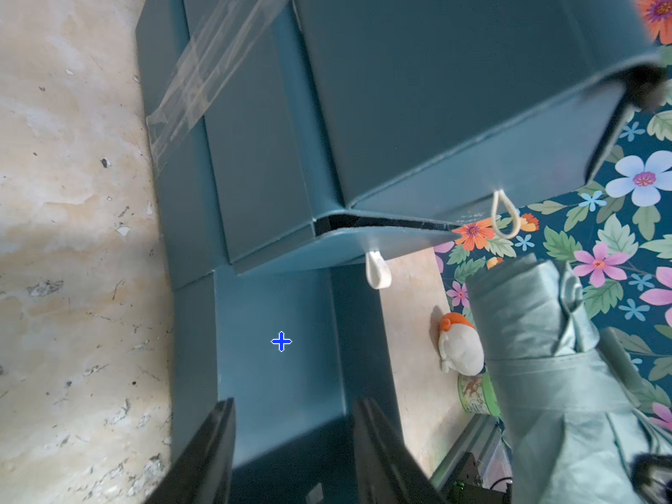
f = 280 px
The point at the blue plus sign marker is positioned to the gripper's left.
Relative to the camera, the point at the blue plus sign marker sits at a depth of 0.245 m.
